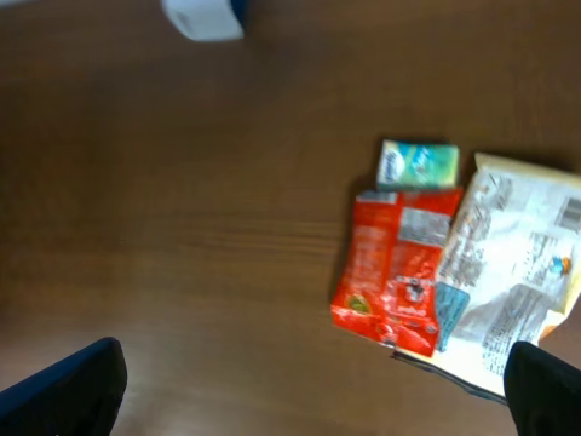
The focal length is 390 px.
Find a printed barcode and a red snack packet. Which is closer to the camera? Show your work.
Printed barcode: pixel (576, 206), depth ≈ 31.7 cm
Red snack packet: pixel (383, 308), depth ≈ 37.9 cm
Compare the depths: 31.7 < 37.9
Closer: printed barcode
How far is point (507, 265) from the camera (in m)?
0.34
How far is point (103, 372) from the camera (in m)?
0.09
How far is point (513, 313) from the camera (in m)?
0.33
